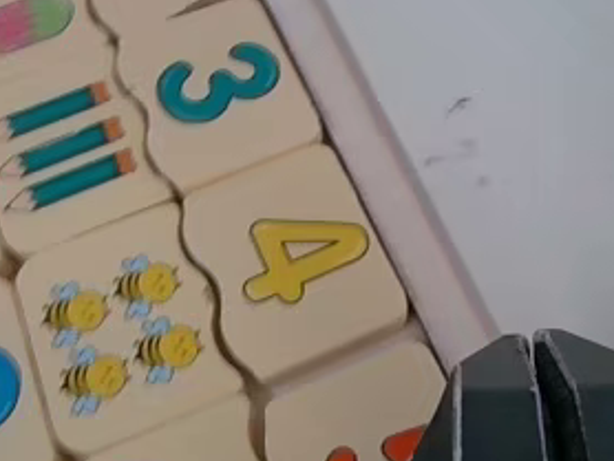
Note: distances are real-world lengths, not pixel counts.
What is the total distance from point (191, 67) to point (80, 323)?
0.050m

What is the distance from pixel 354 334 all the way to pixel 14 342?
0.052 metres

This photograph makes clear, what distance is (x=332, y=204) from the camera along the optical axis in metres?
0.143

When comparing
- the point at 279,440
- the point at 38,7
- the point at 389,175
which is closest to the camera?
the point at 279,440

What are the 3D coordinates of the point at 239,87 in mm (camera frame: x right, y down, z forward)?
(-11, -24, 156)

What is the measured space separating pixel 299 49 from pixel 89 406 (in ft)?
0.236

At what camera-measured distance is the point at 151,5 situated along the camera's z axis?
16.8 centimetres

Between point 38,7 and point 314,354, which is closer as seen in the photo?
point 314,354

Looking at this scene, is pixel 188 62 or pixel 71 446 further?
pixel 188 62

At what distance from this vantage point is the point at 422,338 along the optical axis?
0.130m

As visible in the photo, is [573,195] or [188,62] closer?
[573,195]

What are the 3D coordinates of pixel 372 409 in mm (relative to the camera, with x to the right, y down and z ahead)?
(10, 26, 125)

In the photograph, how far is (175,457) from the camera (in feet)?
0.413

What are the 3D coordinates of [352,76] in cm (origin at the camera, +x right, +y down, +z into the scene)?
(0.8, -2.7, 15.7)

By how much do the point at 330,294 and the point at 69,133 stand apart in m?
0.055

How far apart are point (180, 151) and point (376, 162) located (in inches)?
1.29

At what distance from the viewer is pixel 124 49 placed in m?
0.164

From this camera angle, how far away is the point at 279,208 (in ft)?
0.470

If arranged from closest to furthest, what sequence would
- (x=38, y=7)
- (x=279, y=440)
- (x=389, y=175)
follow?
(x=279, y=440) < (x=389, y=175) < (x=38, y=7)

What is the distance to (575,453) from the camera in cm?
7.0

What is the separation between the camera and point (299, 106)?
152mm

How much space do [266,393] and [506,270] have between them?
4.2 centimetres

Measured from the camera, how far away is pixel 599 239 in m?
0.135
